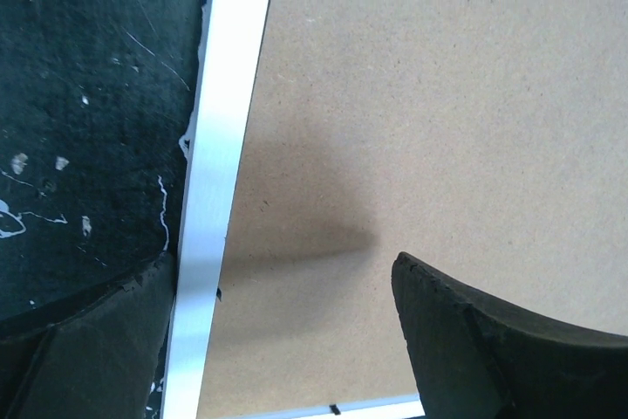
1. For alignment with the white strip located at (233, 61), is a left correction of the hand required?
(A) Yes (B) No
A
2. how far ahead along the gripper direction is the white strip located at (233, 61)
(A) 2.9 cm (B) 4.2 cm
A
